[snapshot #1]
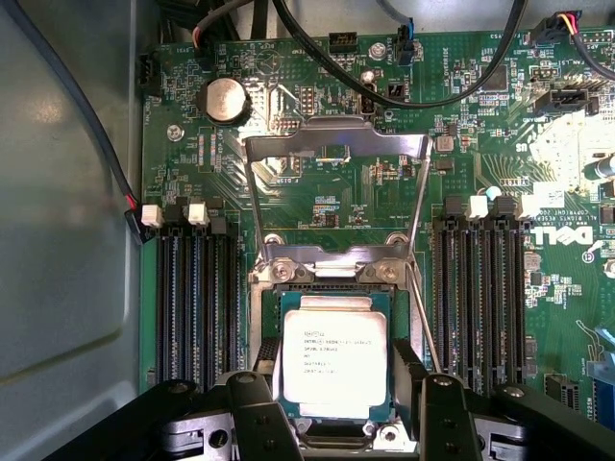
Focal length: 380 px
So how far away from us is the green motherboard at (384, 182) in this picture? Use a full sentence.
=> The camera sees the green motherboard at (384, 182) at a depth of 171mm.
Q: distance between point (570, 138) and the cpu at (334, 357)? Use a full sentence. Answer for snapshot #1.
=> Between point (570, 138) and the cpu at (334, 357), the distance is 142mm.
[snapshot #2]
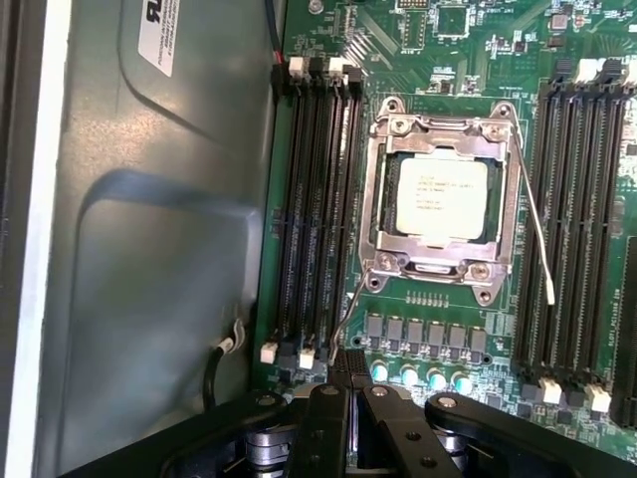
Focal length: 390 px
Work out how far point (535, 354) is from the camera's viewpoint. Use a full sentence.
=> Point (535, 354) appears at a camera distance of 193mm.
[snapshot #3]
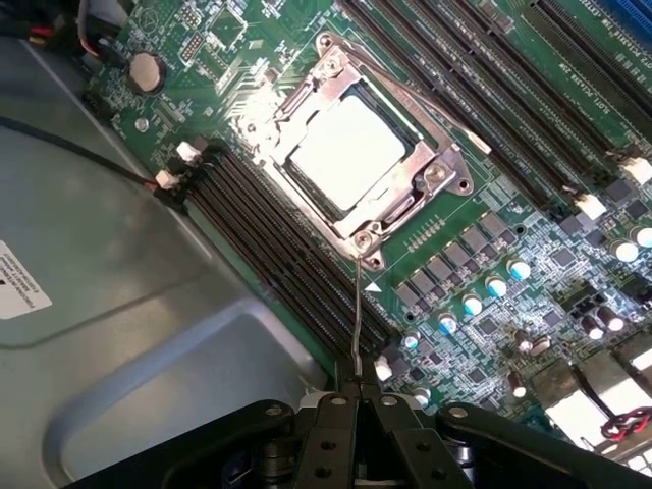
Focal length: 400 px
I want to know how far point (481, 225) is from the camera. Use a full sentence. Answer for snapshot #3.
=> Point (481, 225) lies at roughly 185mm from the camera.
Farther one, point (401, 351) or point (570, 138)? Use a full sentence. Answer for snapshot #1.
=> Checking point (401, 351) against point (570, 138), the farther from the camera turns out to be point (570, 138).
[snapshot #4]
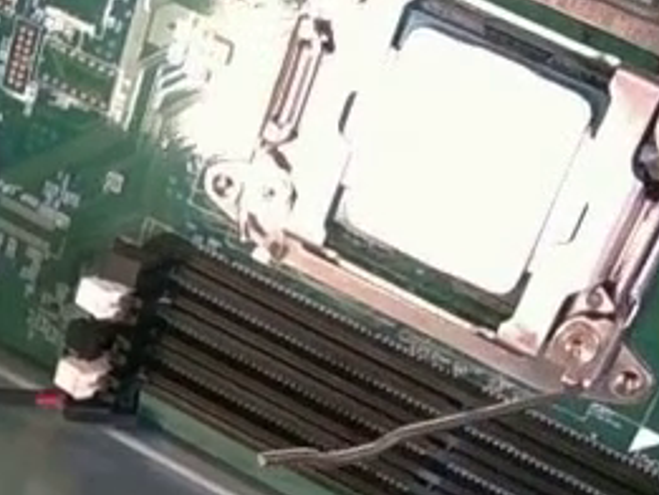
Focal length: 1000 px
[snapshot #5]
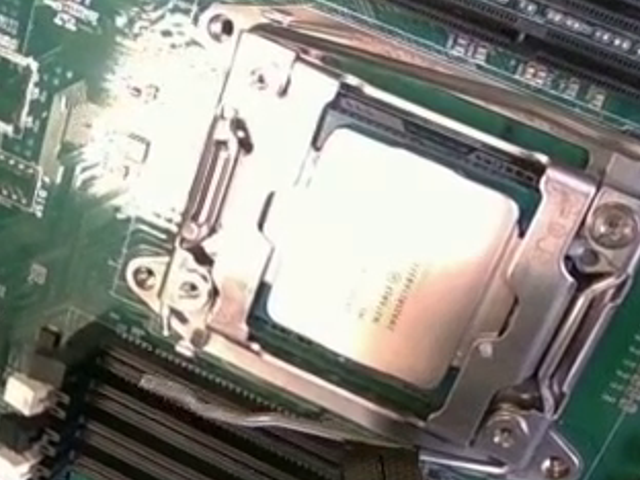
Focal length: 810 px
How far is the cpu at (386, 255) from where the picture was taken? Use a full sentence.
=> The cpu at (386, 255) lies at roughly 150mm from the camera.
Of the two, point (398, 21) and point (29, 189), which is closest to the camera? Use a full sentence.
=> In the comparison between point (398, 21) and point (29, 189), the closer to the camera is point (398, 21).
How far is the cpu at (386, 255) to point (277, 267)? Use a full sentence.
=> The Euclidean distance from the cpu at (386, 255) to point (277, 267) measures 22mm.
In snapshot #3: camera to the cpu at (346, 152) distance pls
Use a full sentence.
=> Looking through the camera, the cpu at (346, 152) is about 190mm away.
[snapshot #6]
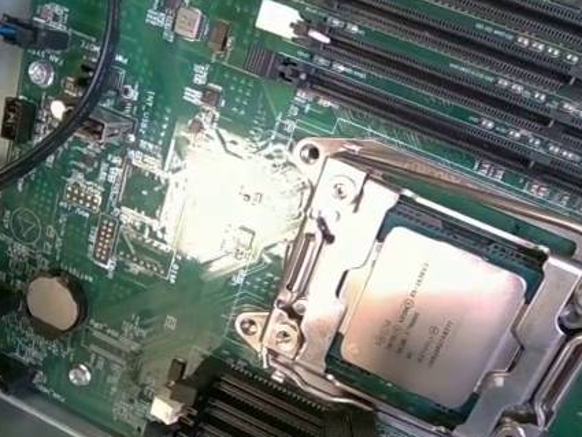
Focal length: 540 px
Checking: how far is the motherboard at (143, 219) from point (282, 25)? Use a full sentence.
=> distance from the motherboard at (143, 219) to point (282, 25) is roughly 75mm
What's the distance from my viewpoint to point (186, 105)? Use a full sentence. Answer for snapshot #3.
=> The camera sees point (186, 105) at a depth of 220mm.
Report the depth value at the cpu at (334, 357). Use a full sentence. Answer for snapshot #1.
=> Looking through the camera, the cpu at (334, 357) is about 158mm away.
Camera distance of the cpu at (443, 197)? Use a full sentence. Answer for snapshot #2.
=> The cpu at (443, 197) has a depth from the camera of 195mm.
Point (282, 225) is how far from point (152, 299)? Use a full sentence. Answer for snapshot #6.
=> From point (152, 299) to point (282, 225) it is 52mm.
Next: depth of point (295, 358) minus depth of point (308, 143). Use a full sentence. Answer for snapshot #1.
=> Point (295, 358) is more remote from the camera than point (308, 143) by 33mm.
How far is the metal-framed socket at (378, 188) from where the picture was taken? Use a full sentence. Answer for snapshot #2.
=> As far as I can tell, the metal-framed socket at (378, 188) is 205mm from the camera.
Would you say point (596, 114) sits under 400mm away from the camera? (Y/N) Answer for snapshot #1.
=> Y
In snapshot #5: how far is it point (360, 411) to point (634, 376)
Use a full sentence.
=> From point (360, 411) to point (634, 376) it is 54mm.
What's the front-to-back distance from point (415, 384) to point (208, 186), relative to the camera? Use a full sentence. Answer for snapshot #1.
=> Compared with point (415, 384), point (208, 186) is farther from the lens by 67mm.
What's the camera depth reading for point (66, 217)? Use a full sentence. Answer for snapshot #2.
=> Along the camera's viewing axis, point (66, 217) is 89mm out.
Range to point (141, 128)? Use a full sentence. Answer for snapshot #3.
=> Seen from the camera, point (141, 128) lies at a depth of 229mm.
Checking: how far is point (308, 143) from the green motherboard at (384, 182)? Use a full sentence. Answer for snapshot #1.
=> Point (308, 143) and the green motherboard at (384, 182) are 59mm apart.
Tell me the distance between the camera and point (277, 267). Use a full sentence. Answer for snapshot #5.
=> The depth of point (277, 267) is 158mm.
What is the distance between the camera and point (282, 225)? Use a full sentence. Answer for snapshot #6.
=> In camera coordinates, point (282, 225) has a depth of 156mm.
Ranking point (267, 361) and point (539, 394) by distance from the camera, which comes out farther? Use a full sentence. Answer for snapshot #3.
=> Between point (267, 361) and point (539, 394), the object deeper in the scene is point (267, 361).
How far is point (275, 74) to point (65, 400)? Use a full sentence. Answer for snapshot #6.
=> The segment joining point (275, 74) and point (65, 400) has a length of 141mm.
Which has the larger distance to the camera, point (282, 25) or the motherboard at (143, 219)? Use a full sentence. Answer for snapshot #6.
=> Measured from the camera, the farther of point (282, 25) and the motherboard at (143, 219) is the motherboard at (143, 219).
